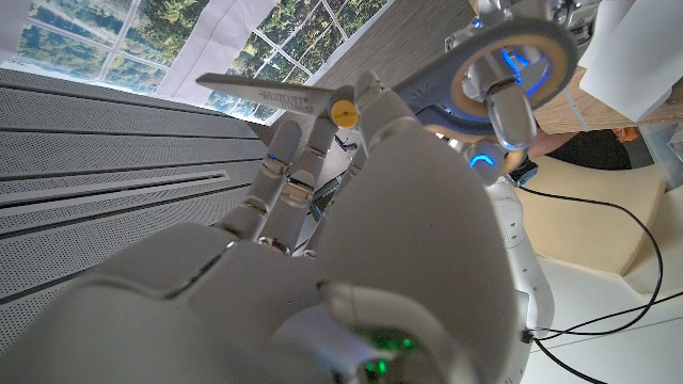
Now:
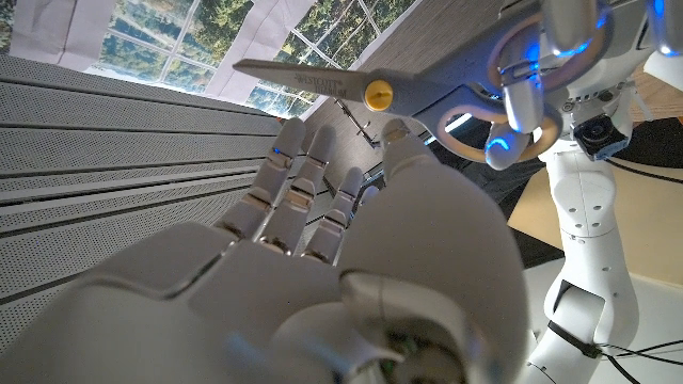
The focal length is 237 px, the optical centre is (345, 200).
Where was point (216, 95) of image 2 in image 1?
[170, 96]
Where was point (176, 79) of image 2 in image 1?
[120, 78]
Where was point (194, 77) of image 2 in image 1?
[142, 76]
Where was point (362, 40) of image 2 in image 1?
[329, 44]
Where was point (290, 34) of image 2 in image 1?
[252, 35]
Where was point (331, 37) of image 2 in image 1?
[296, 40]
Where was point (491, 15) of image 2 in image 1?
[453, 27]
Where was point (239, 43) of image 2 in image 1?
[194, 41]
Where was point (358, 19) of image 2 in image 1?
[324, 23]
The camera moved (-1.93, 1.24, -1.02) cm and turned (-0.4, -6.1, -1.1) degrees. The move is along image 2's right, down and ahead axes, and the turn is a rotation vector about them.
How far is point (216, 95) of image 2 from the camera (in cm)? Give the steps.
Same point in image 1: (170, 96)
Lens distortion: small, but non-square pixels can throw off triangulation
Estimated depth ~ 71.9 cm
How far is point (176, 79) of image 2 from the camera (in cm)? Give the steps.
Same point in image 1: (120, 78)
Lens distortion: small, but non-square pixels can throw off triangulation
Estimated depth ~ 60.2 cm
